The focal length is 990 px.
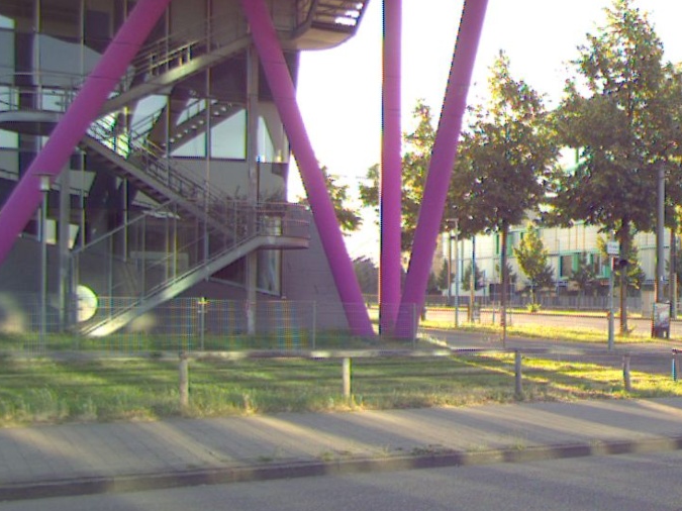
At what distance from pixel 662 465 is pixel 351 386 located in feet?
25.2

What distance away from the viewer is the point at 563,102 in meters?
40.0

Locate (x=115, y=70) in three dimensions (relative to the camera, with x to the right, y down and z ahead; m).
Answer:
(-6.20, -5.10, 31.16)

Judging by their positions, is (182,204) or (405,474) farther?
(182,204)

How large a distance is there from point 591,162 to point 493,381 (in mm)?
23724

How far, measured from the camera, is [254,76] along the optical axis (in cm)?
3744

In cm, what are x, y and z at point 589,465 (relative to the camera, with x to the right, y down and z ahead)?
(235, 193, 921)

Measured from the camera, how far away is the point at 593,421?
38.8 ft

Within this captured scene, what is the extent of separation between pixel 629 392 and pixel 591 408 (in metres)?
2.04

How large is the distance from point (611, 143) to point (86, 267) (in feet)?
60.2

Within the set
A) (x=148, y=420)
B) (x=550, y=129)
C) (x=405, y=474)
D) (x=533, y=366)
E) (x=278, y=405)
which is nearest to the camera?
(x=405, y=474)

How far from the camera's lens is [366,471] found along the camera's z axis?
9297 millimetres

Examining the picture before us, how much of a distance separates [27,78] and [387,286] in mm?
13897

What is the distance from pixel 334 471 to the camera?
30.4 ft

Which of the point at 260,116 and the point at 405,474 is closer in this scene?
the point at 405,474

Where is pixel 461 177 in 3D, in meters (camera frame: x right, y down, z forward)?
(5.88, -3.68, 48.45)

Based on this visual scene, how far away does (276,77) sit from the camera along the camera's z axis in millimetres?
32391

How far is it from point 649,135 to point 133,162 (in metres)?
18.2

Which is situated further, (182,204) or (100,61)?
(182,204)

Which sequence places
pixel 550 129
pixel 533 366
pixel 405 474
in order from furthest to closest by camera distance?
pixel 550 129, pixel 533 366, pixel 405 474

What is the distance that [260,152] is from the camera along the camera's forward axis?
38.1 metres

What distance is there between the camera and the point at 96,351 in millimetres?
23143

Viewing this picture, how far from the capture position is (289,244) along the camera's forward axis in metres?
39.7
